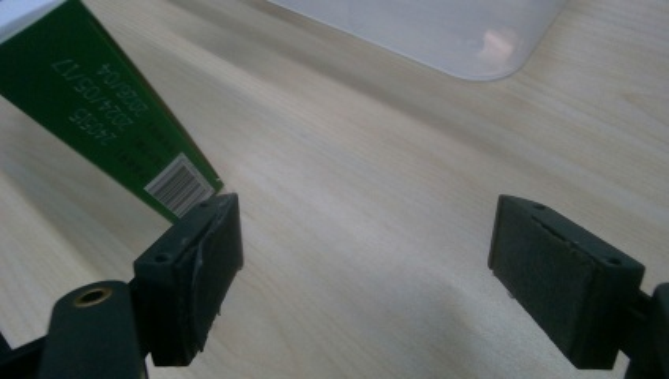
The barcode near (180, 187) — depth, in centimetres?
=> 13.6 cm.
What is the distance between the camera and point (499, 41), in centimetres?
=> 19.8 cm.
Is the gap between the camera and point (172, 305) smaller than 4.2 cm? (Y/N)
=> N.
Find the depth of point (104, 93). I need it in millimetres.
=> 95 mm.
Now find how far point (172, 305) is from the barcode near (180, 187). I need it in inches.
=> 3.2 in.
